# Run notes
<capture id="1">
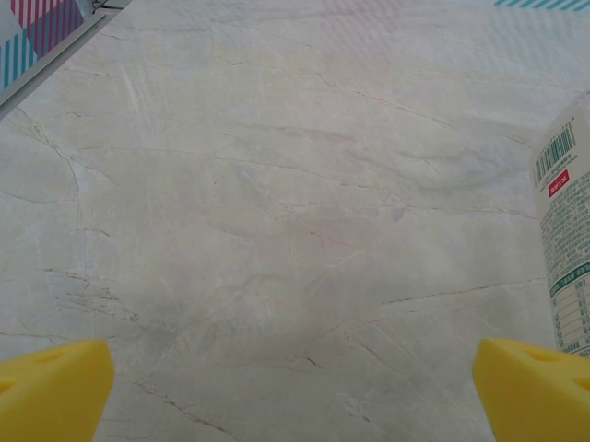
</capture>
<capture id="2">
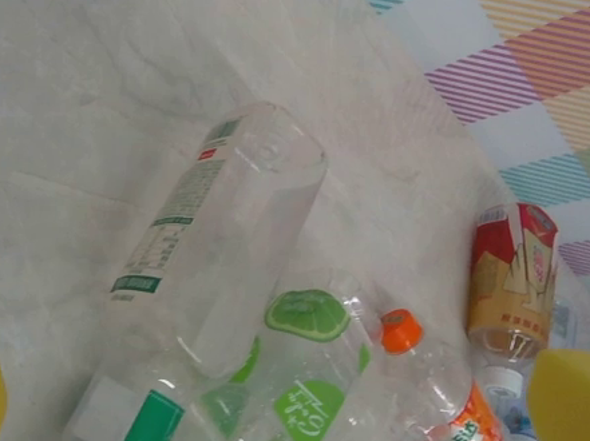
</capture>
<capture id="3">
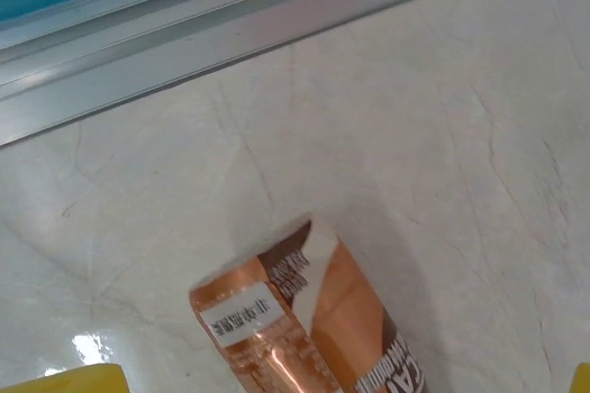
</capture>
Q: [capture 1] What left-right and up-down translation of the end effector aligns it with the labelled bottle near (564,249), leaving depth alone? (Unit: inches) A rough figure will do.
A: About 4 in right and 0 in up.
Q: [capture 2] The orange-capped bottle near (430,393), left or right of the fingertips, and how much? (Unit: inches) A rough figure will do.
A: Maybe 5 in right.
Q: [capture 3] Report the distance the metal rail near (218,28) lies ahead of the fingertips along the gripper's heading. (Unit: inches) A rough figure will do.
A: Something like 7 in.
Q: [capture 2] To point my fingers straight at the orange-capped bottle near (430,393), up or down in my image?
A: Direction: down.
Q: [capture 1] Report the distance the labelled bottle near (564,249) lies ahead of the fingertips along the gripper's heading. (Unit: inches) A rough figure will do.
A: The labelled bottle near (564,249) is 2 in ahead.
